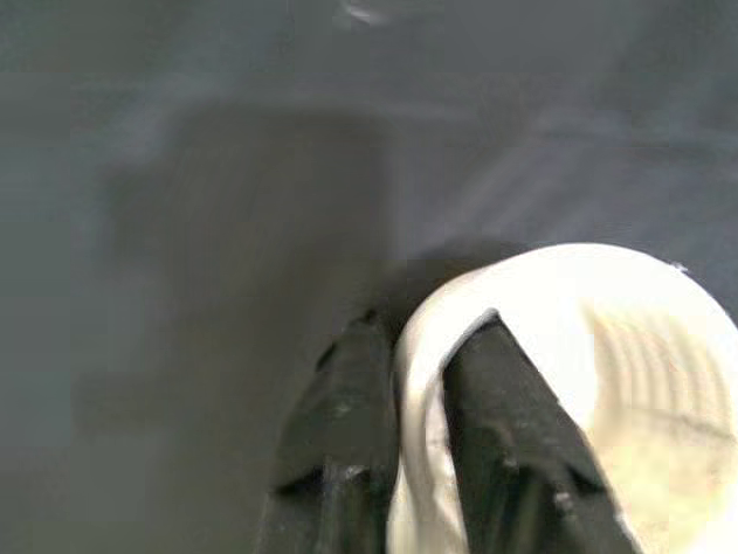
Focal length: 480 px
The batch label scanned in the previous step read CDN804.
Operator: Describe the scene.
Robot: A black two-fingered gripper is at the rim of a round, white, hollow object with ridges inside. The background is a dark grey surface with faint creases and a shadow across it. The picture is rather blurry, and the white object is cut off by the frame.
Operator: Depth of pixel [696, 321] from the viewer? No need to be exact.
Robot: 10 cm.
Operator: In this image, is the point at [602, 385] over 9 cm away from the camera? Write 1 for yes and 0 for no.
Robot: 1
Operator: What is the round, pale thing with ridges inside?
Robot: It is a hollow white object that looks like a cup or bowl.
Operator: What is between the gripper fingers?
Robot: The rim of a round white object is between the gripper fingers.
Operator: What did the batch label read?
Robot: CDN804
